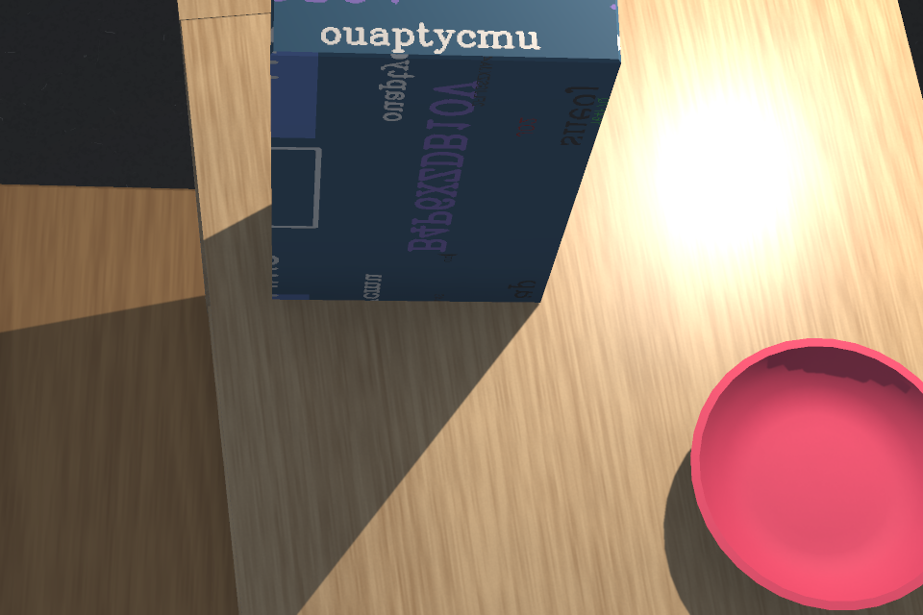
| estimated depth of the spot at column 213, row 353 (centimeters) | 96.9 |
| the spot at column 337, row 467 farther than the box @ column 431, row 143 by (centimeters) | 9.1 |
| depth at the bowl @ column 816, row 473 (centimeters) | 66.6 |
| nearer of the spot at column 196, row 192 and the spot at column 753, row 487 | spot at column 753, row 487 |
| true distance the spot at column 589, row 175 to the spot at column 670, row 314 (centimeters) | 6.0 |
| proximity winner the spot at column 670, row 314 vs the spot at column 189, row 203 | spot at column 670, row 314 |
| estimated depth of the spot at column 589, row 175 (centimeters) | 70.5 |
